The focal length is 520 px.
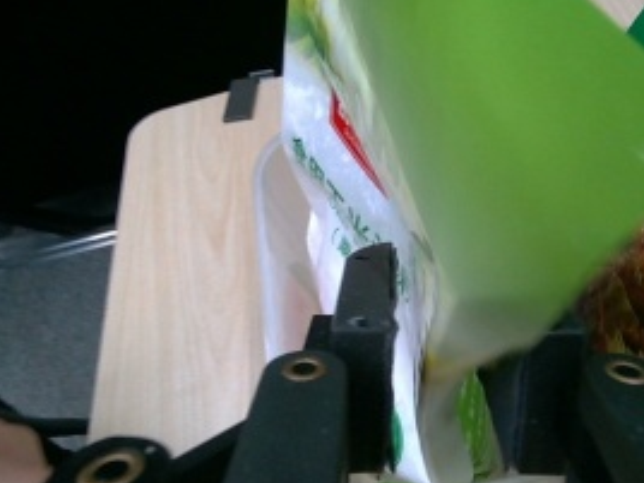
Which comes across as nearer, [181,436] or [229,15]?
[181,436]

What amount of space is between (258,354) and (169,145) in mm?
184

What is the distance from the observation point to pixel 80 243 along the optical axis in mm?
1297

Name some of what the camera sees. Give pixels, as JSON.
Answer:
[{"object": "light-green foil pouch", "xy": [476, 150]}]

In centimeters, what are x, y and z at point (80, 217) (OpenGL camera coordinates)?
(-55.4, 5.5, -128.4)

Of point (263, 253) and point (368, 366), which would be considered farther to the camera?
point (263, 253)

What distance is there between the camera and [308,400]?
64 millimetres

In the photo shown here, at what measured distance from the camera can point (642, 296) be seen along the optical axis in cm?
13.4

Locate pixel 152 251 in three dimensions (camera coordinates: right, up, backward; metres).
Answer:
(-0.100, -0.006, -0.329)

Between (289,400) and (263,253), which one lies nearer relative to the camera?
(289,400)

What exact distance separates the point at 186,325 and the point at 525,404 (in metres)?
0.241

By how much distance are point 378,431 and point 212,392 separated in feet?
0.666

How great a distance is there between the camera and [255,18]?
0.795 meters

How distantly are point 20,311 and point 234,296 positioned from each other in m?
1.126

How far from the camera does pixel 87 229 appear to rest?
1278mm

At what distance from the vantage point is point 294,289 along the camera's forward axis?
207 mm

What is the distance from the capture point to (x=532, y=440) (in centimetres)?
7.6

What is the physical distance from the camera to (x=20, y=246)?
133.0 cm
